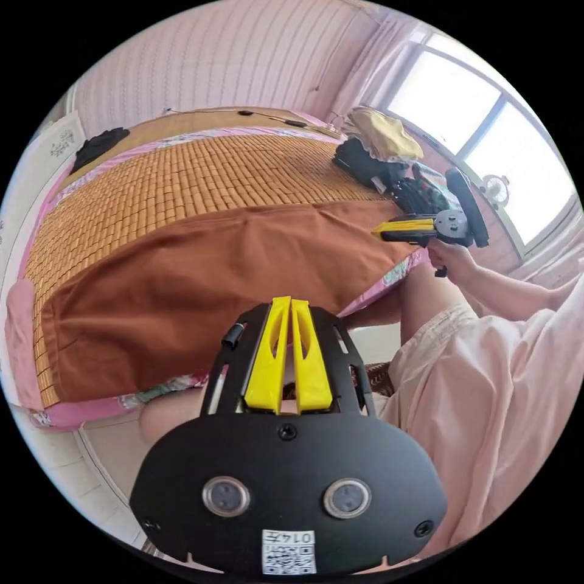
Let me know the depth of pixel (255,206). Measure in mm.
The depth of pixel (255,206) is 368 mm.
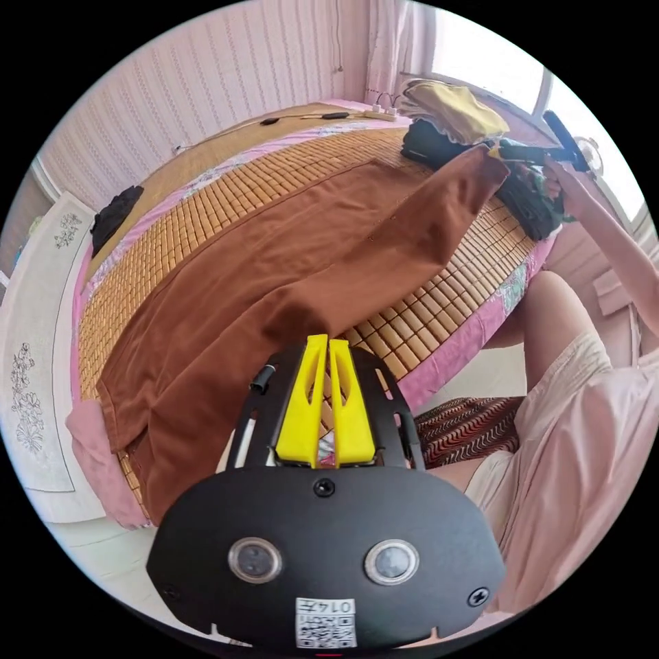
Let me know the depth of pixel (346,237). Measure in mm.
The depth of pixel (346,237) is 380 mm.
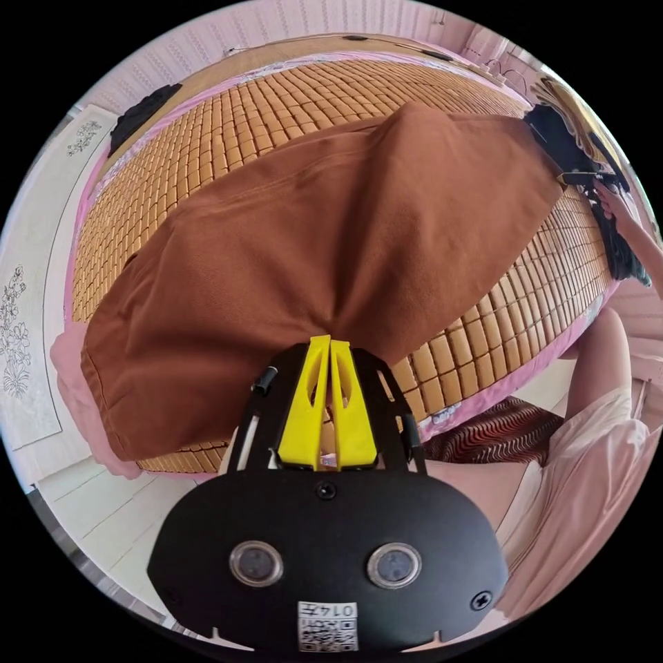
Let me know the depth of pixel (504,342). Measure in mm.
The depth of pixel (504,342) is 195 mm.
